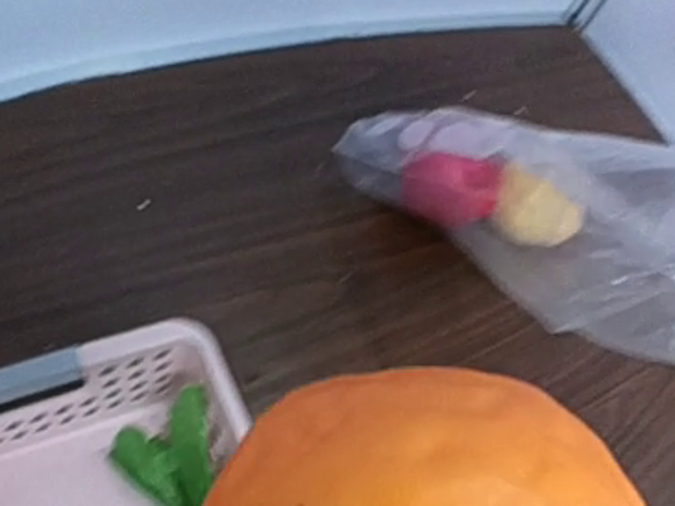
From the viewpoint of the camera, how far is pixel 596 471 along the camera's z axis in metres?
0.070

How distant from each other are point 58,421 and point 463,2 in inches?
23.80

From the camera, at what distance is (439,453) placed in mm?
69

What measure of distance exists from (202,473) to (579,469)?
0.279m

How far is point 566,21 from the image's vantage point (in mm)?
796

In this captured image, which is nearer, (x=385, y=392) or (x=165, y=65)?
(x=385, y=392)

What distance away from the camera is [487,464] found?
0.067m

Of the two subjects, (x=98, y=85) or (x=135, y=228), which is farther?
(x=98, y=85)

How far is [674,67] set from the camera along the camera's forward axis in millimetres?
703

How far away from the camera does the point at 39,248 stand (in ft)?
1.286

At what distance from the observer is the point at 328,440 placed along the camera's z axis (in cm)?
7.4

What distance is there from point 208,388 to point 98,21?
0.330 metres

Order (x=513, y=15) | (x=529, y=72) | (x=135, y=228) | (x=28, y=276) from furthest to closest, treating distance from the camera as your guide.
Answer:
(x=513, y=15) > (x=529, y=72) > (x=135, y=228) > (x=28, y=276)

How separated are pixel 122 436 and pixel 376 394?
0.300m

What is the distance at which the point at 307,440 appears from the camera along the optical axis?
0.075 m

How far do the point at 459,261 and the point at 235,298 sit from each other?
0.182 m

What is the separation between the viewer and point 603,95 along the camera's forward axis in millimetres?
697

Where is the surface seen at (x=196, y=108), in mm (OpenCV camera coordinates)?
(-116, -118, 494)

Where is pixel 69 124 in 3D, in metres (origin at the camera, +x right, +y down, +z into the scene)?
(-0.209, -0.100, 0.449)

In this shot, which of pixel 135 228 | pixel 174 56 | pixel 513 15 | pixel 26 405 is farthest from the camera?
pixel 513 15

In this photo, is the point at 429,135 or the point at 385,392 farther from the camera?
the point at 429,135

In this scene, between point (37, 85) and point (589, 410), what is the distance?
1.683ft

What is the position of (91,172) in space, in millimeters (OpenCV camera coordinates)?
(-182, -59, 434)
